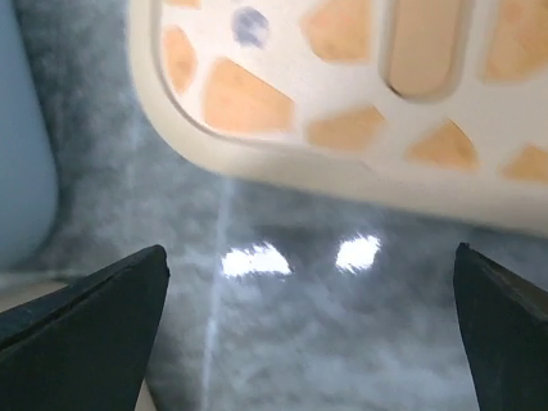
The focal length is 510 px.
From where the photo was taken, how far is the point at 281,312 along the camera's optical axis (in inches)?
6.96

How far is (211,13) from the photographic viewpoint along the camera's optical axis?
0.152m

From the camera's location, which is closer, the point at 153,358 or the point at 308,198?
the point at 308,198

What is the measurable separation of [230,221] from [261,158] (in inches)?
1.17

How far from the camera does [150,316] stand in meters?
0.141

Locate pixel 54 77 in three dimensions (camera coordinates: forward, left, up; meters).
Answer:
(0.195, 0.081, 0.047)

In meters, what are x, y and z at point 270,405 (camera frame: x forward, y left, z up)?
(0.188, 0.001, -0.074)

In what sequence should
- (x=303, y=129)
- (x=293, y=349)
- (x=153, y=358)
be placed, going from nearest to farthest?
1. (x=303, y=129)
2. (x=293, y=349)
3. (x=153, y=358)

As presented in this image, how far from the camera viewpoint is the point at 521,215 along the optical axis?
132 millimetres

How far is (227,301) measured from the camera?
18.5 cm

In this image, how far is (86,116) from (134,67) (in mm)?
36

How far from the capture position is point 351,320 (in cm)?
16.6

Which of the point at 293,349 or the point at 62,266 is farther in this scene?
the point at 62,266

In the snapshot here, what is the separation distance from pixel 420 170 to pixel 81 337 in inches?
3.63

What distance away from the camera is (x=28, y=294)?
198 mm

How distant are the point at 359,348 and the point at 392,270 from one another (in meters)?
0.031

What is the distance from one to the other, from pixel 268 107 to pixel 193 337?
0.095 m

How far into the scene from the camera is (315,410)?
181 millimetres

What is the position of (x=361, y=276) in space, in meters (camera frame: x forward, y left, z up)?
(0.161, -0.028, -0.023)

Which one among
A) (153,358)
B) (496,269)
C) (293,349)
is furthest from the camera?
(153,358)

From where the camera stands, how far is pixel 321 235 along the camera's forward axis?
164mm

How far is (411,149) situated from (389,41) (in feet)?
0.097

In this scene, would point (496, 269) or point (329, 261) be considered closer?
point (496, 269)
